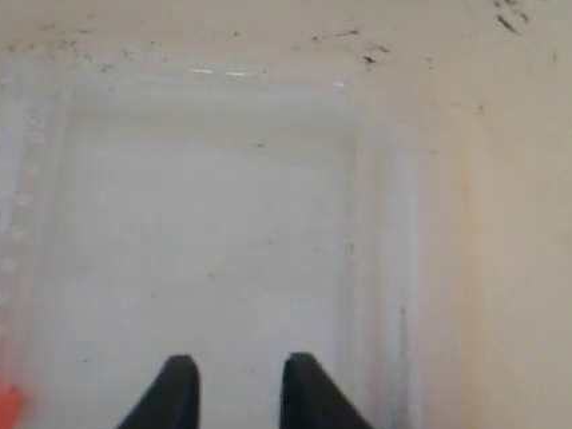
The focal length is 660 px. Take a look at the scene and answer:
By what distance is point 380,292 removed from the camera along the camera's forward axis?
0.666 ft

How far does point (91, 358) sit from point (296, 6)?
0.116m

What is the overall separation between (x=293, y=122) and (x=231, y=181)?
2.7 centimetres

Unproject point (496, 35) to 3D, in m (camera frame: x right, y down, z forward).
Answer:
(0.050, -0.043, 0.162)

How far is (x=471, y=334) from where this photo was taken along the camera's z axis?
203mm

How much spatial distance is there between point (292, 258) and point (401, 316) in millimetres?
38

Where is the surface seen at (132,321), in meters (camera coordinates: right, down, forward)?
(-0.045, 0.032, 0.193)

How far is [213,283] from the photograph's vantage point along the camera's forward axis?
0.648ft

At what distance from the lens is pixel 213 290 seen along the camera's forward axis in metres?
0.197

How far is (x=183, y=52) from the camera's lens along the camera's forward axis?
203 mm

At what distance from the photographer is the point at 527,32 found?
15.4 cm

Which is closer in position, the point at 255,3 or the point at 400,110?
the point at 255,3

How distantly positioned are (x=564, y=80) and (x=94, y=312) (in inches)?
5.41

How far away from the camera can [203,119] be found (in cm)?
20.4

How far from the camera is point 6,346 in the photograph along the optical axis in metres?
0.186

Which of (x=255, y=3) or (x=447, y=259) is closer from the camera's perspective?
(x=255, y=3)

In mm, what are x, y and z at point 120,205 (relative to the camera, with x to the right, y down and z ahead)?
(-50, -3, 197)

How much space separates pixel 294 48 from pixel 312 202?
4.7 cm

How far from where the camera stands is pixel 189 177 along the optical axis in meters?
0.201

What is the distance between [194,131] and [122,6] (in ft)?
0.138
